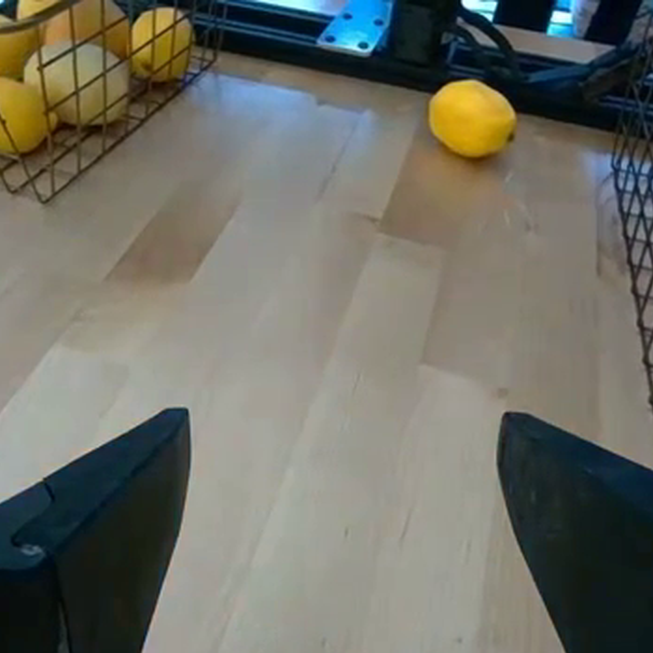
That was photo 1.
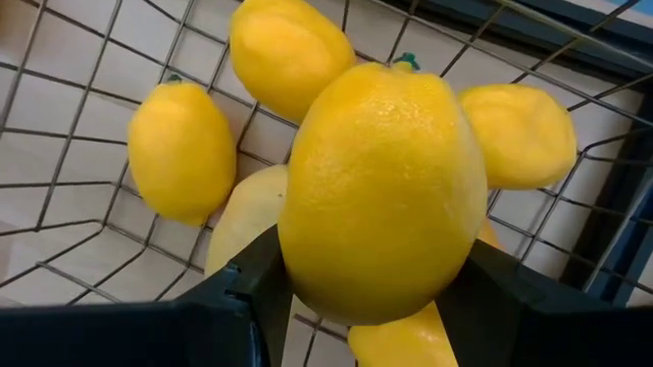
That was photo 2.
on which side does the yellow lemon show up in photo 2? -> Left.
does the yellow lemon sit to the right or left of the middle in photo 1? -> Right.
